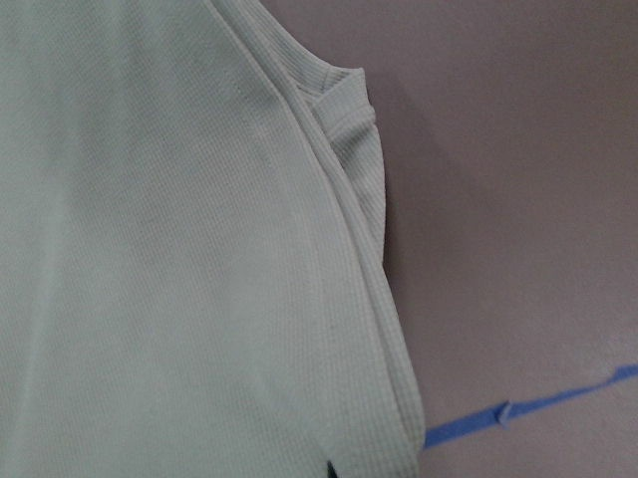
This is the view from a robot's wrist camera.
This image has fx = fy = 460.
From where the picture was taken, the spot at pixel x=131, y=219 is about 24.5 centimetres away.
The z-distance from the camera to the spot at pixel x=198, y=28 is 22.2 centimetres.
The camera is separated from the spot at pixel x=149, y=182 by 24.1 centimetres.
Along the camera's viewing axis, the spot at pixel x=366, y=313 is 16.6 centimetres out.
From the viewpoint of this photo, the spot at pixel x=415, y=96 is 22.1 centimetres away.
